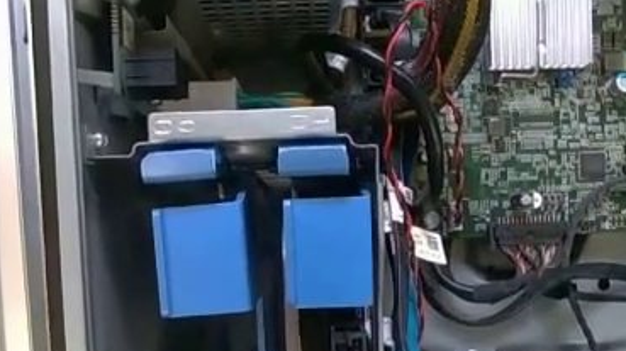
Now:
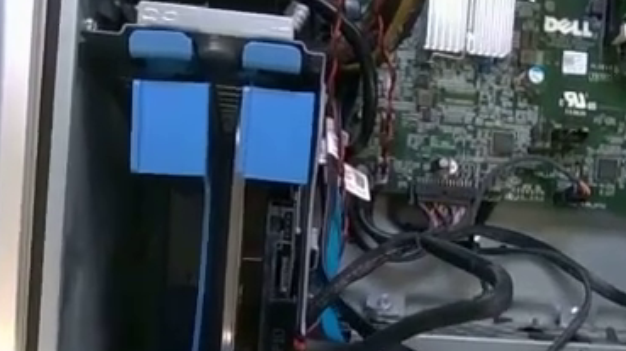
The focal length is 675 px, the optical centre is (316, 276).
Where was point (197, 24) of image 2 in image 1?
[220, 131]
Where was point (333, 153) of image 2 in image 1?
[398, 218]
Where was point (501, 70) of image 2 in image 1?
[582, 81]
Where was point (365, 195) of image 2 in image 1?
[440, 258]
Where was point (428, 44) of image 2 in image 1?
[494, 65]
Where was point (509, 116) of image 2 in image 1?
[597, 132]
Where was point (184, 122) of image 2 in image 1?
[217, 251]
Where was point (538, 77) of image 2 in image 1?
out of view
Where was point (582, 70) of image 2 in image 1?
out of view
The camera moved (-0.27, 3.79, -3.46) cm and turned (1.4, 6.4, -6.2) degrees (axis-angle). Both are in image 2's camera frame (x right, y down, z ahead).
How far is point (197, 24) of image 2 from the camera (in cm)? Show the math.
Match in image 1: (220, 131)
Lens distortion: small
Corrected for the turn = (220, 131) rotated by (-1.4, -6.4, 6.2) degrees = (158, 132)
Parallax in y = 132 - 24 = 108 px
Pixels from centre = 132 - 276 = -144 px
Depth = (focal length * move down - pixels from centre * move ahead) / parallax = (675 * 3.79 - (-144) * (-3.46)) / 108 = (2558.25 - 498.24) / 108 = 2060.01 / 108 = 19.1 cm
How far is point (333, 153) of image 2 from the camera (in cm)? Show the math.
Match in image 1: (398, 218)
Lens distortion: small
Corrected for the turn = (398, 218) rotated by (-1.4, -6.4, 6.2) degrees = (327, 240)
Parallax in y = 240 - 153 = 87 px
Pixels from centre = 240 - 276 = -36 px
Depth = (focal length * move down - pixels from centre * move ahead) / parallax = (675 * 3.79 - (-36) * (-3.46)) / 87 = (2558.25 - 124.56) / 87 = 2433.69 / 87 = 28.0 cm
